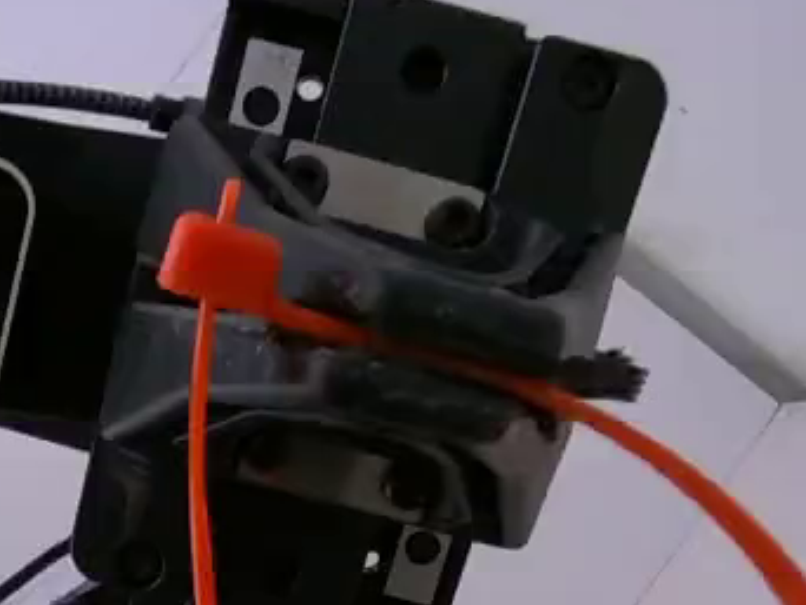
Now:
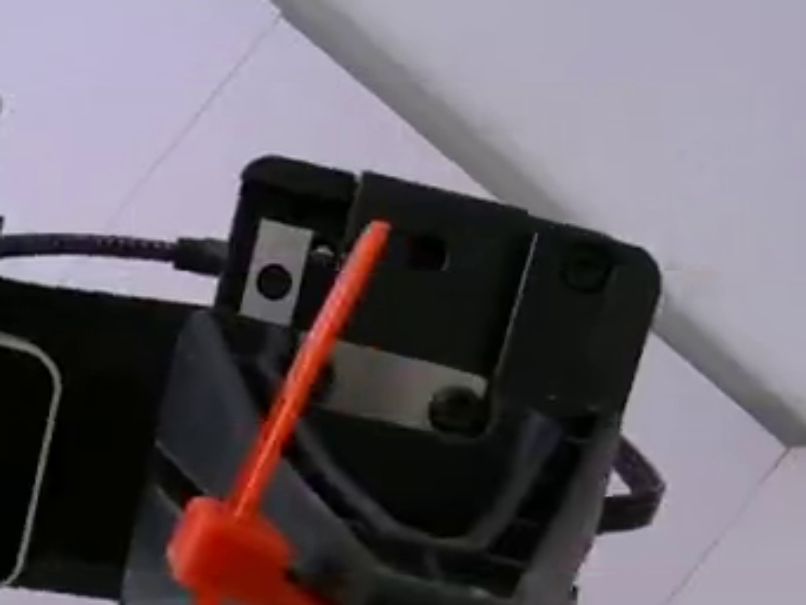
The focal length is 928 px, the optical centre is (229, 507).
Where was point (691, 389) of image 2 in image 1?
[680, 348]
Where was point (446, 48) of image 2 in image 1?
hidden
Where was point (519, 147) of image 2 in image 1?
hidden
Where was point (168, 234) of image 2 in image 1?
hidden
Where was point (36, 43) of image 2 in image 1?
out of view
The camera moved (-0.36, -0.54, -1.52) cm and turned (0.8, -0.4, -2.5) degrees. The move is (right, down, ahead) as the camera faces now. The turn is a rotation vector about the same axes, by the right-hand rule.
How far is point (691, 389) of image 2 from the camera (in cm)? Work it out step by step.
In image 1: (680, 348)
Lens distortion: small
Corrected for the turn = (680, 348) rotated by (-0.8, 0.4, 2.5) degrees = (693, 381)
Shift in y = 381 - 389 = -8 px, too small to triangulate
Estimated depth ~ 82.5 cm
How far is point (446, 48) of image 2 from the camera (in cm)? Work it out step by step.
In image 1: hidden, so can't triangulate
Estimated depth ~ 74.7 cm
